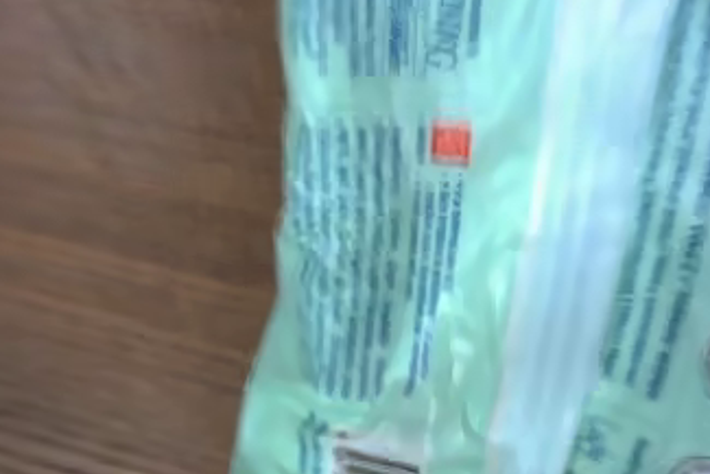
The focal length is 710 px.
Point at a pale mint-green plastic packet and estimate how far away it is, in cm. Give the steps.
Position in the image: (466, 127)
Opposite edges: (285, 217), (620, 257)
Size in pixels = √((620 − 285)² + (257 − 217)²) = 337 px
Real size ≈ 4.9 cm
Distance from the camera = focal length × real size / size in pixels = 710 × 4.9 / 337 = 10.3 cm
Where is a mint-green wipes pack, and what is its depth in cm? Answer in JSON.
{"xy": [577, 66], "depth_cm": 9.0}
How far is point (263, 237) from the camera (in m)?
0.133
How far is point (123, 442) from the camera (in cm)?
15.2
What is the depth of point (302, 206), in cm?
11.0
